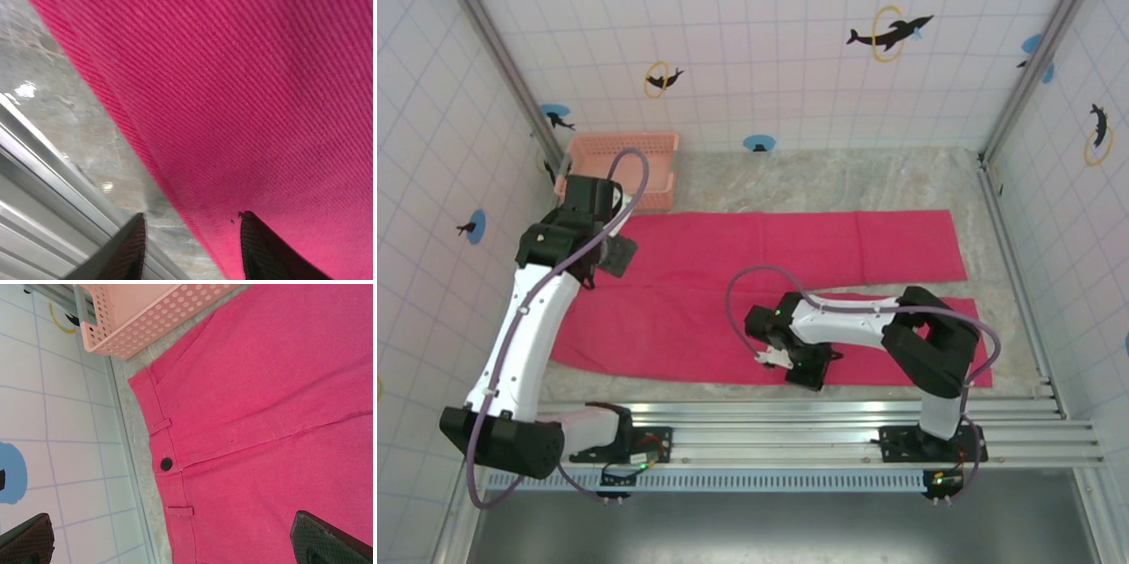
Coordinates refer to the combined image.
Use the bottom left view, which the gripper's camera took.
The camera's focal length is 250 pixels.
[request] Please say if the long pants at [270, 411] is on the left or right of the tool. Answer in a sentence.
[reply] To line up with the long pants at [270, 411], the gripper must shift right.
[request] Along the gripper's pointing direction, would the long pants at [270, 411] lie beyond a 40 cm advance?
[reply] nope
